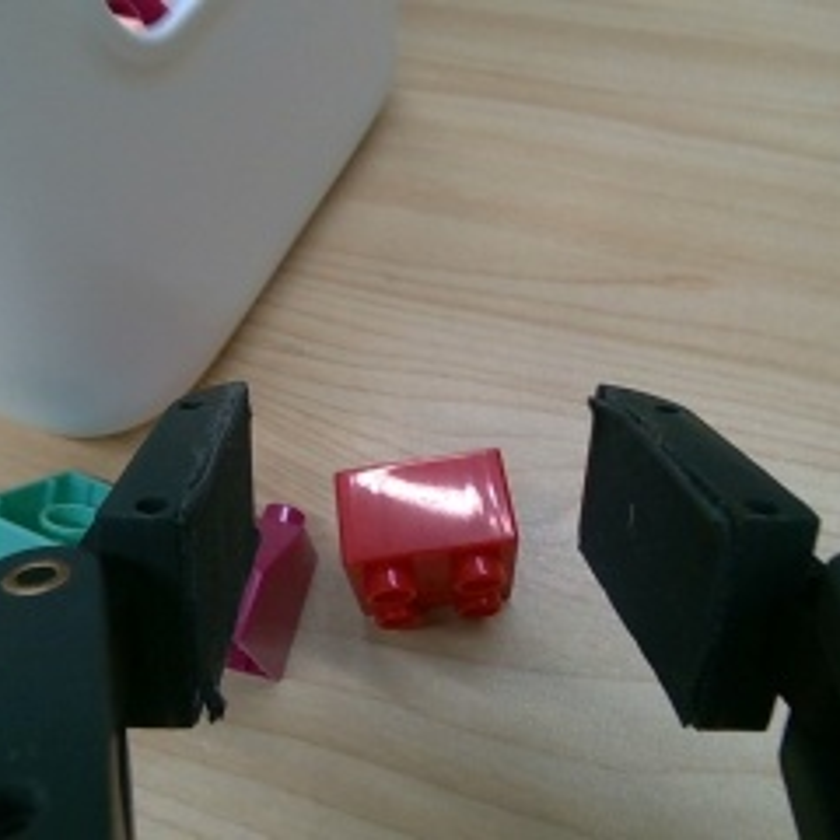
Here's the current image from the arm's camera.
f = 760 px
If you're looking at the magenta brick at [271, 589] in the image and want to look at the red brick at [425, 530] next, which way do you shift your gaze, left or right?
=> right
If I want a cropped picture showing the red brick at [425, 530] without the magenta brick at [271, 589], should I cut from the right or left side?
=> left
